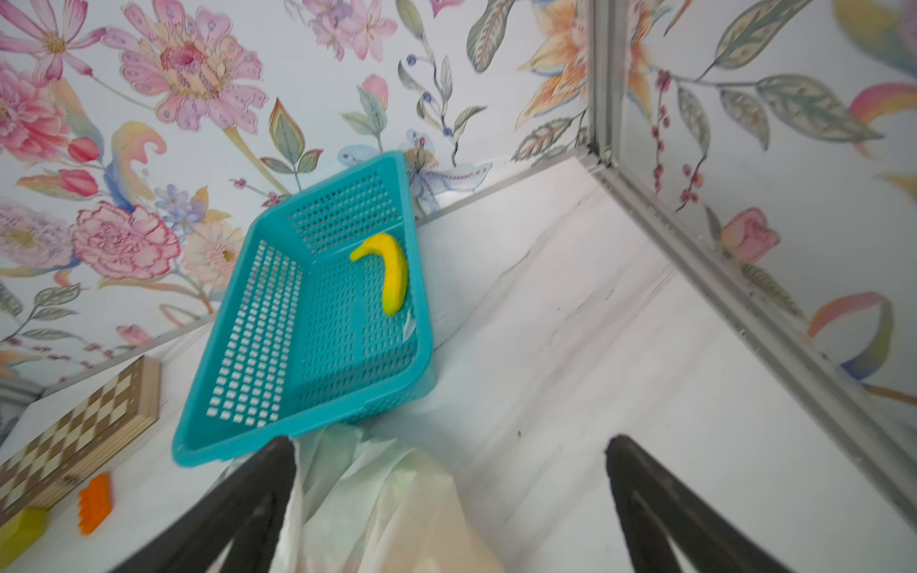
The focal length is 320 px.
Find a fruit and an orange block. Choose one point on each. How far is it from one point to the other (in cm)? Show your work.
Fruit: pixel (380, 245), depth ≈ 47.2 cm
Orange block: pixel (97, 494), depth ≈ 42.0 cm
Offset across the image ≈ 47.5 cm
Depth offset = 47.2 - 42.0 = 5.2 cm
Distance = sqrt(offset across the image^2 + depth offset^2) = sqrt(47.5^2 + 5.2^2) = 47.8 cm
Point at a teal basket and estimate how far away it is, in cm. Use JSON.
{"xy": [310, 361], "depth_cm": 43.4}
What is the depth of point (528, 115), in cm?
48.9
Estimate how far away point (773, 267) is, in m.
0.31
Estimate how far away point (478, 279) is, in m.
0.41
